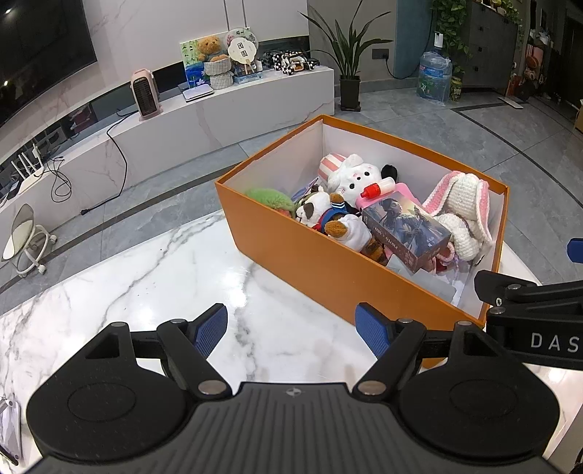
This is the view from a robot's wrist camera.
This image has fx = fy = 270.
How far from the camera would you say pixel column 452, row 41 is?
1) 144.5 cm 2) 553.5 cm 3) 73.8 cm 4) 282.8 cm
1) 144.5 cm
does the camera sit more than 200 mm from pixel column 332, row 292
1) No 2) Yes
2) Yes
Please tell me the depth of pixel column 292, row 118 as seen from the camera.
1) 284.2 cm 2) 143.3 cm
2) 143.3 cm
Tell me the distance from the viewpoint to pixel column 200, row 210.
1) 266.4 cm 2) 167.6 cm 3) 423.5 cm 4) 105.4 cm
4) 105.4 cm
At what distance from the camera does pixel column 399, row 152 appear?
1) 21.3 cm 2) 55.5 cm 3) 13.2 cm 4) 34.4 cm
4) 34.4 cm
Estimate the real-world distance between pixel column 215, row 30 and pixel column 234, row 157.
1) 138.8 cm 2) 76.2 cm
2) 76.2 cm
